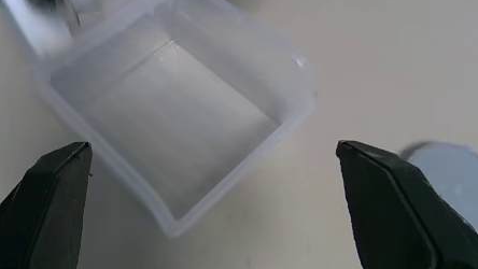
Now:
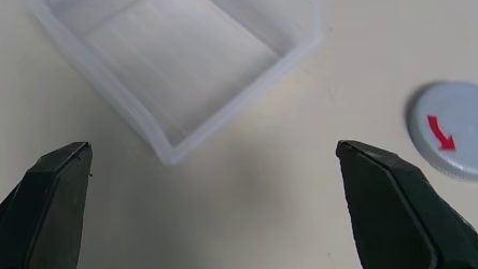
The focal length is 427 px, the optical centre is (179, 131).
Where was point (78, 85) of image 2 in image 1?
hidden
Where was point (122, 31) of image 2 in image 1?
[122, 101]
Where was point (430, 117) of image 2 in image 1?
hidden
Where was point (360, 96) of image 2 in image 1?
hidden
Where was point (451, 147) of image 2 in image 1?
hidden
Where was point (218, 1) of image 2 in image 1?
[213, 68]
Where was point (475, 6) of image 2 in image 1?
[453, 68]
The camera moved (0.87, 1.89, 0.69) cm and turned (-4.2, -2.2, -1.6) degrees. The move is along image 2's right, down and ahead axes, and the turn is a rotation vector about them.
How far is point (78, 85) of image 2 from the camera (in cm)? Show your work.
Same point in image 1: hidden, so can't triangulate
Estimated depth ≈ 21.9 cm
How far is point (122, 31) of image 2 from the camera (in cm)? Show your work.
Same point in image 1: (122, 101)
Lens distortion: small
With the camera's turn undone = (122, 101) rotated by (4.2, 2.2, 1.6) degrees = (140, 68)
Shift in y = 68 − 31 = 37 px
Pixels from centre = 68 − 131 = -63 px
Depth = (focal length × move down − pixels from centre × move ahead) ÷ shift = (427 × 1.89 − (-63) × 0.69) ÷ 37 = (807.03 − (-43.47)) ÷ 37 = 850.5 ÷ 37 = 23.0 cm
